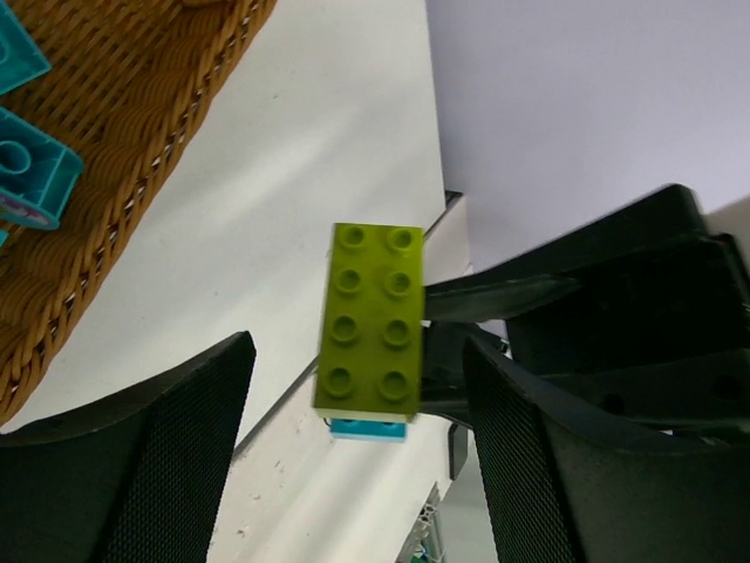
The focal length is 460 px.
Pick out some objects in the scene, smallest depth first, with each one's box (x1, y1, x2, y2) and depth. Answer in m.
- teal toy brick: [330, 419, 407, 442]; 0.162 m
- teal toy brick: [0, 108, 83, 230]; 0.194 m
- brown wicker basket: [0, 0, 275, 425]; 0.257 m

